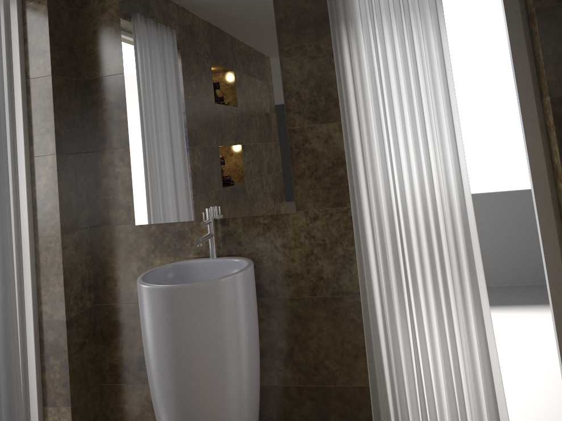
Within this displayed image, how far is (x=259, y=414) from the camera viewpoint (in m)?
2.32

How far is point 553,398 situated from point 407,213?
4.63 ft

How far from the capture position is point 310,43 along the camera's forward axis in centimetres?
203

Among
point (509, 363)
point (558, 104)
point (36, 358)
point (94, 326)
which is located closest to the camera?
point (558, 104)

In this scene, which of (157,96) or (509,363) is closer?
(157,96)

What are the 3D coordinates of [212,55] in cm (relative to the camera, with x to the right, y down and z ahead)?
(-31, -70, 214)

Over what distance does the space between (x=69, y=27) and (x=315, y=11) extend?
3.97 feet

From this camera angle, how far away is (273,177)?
2.15 metres

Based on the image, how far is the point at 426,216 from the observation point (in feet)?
6.50

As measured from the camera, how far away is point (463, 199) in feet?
6.35

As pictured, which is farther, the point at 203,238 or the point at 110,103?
the point at 110,103

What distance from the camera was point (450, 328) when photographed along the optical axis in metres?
2.03

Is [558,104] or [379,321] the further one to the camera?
[379,321]

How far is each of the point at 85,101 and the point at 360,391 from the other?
1.78 metres

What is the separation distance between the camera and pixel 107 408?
2508mm

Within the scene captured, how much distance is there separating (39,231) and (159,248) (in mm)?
525

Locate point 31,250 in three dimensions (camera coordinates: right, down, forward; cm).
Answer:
(-110, 17, 225)

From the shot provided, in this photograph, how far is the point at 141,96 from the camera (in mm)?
2252

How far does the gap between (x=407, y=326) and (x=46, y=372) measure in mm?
1546

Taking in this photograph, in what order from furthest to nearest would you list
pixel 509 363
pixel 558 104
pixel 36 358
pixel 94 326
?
pixel 509 363
pixel 94 326
pixel 36 358
pixel 558 104

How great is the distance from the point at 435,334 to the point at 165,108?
1.48 meters

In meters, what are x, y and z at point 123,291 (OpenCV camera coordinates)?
(-0.73, 0.36, 2.41)

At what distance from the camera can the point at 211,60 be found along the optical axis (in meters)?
2.14
